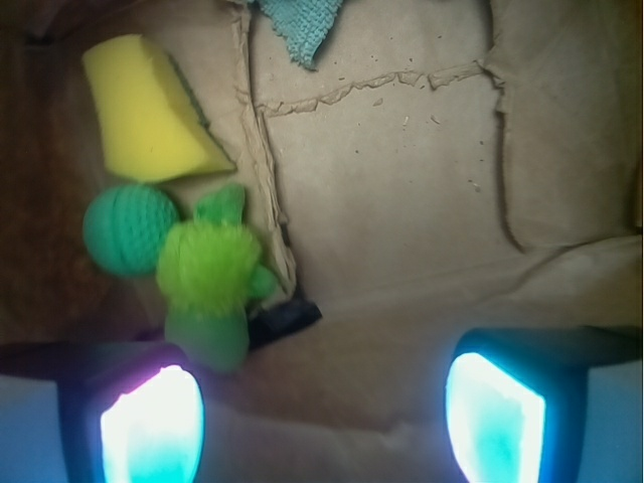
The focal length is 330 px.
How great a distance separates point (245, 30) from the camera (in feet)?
0.411

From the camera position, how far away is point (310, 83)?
0.415 ft

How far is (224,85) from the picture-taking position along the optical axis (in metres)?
0.129

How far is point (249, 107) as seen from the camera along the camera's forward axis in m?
0.129

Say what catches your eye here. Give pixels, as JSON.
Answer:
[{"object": "green animal", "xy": [208, 287]}, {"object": "yellow sponge wedge", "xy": [146, 113]}, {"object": "dark green textured ball", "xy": [129, 229]}, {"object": "teal cloth", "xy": [299, 22]}]

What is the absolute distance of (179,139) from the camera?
0.120 m
